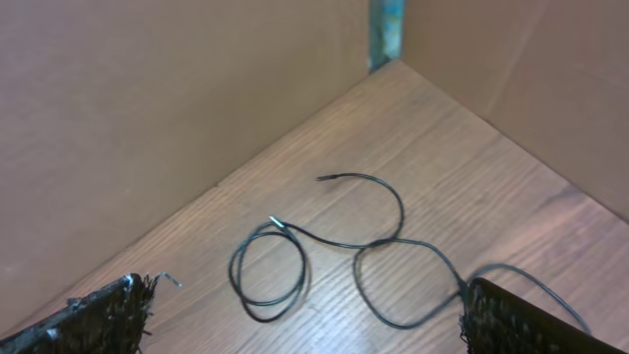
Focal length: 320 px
Depth comparison between pixel (430, 111) and pixel (321, 240): which is farther? Tell me briefly. -> Depth comparison of pixel (430, 111) and pixel (321, 240): the farther is pixel (430, 111).
What's the camera depth reading for pixel (136, 317)? Tell me briefly. -> Along the camera's viewing axis, pixel (136, 317) is 84 millimetres out.
Out of pixel (180, 234) and pixel (62, 29), which one is the farther away? Tell me briefly. -> Between pixel (180, 234) and pixel (62, 29), the more distant from the lens is pixel (180, 234).
How far off is pixel (517, 140) from whoever took this picture? Tell me briefly. -> The range from the camera to pixel (517, 140) is 511 millimetres.
Range to pixel (82, 260)? Tell me briefly. -> Pixel (82, 260) is at a depth of 521 millimetres.
